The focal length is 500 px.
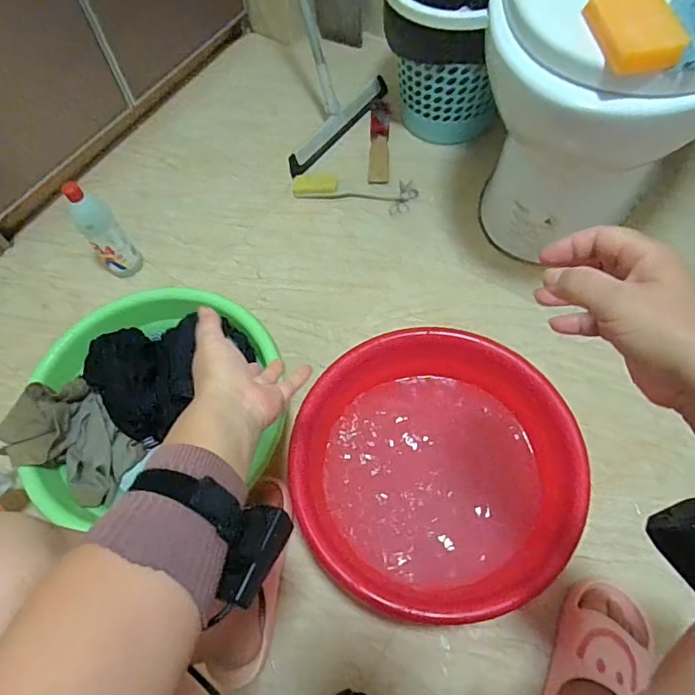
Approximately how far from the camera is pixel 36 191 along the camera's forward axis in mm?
982

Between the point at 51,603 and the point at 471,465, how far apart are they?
1.825ft

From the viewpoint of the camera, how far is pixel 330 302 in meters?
0.898

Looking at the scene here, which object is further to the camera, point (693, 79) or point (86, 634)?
point (693, 79)

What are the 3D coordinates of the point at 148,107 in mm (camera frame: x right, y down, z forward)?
(-443, -533, 1131)

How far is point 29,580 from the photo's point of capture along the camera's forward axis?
276mm

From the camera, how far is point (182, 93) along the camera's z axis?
1.152 meters

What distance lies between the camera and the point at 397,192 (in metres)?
0.975

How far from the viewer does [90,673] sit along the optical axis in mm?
226

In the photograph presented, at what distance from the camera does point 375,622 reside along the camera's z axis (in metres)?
0.666

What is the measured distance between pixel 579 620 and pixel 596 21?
672 mm

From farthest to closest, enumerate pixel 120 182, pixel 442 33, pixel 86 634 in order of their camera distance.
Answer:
pixel 120 182
pixel 442 33
pixel 86 634

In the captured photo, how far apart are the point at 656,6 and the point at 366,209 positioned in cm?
55.3

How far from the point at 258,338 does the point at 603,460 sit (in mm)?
554

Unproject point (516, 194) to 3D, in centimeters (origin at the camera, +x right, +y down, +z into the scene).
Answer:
(27.4, -24.8, 82.2)

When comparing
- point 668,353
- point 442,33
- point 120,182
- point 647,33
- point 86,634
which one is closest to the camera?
point 86,634

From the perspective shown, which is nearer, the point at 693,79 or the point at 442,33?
the point at 693,79

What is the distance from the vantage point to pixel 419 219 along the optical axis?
953 mm

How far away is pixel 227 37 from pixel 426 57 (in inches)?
21.76

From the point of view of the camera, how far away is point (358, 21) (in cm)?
112.3

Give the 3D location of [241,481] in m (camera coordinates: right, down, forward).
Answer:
(-0.074, 0.093, 0.348)

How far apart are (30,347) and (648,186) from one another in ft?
3.713

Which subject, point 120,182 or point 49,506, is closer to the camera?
point 49,506
